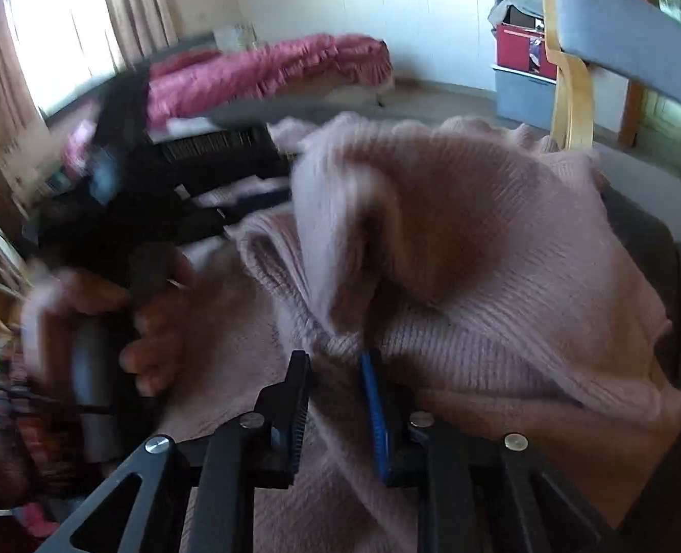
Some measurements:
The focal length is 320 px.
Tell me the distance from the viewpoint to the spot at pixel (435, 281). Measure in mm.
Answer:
122
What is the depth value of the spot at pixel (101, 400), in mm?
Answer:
94
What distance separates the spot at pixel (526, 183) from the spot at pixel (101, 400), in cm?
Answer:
21.7
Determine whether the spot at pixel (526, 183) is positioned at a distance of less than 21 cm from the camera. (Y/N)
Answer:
Y.
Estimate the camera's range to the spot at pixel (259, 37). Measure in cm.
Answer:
249.6
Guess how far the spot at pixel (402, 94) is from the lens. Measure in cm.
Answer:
194.9
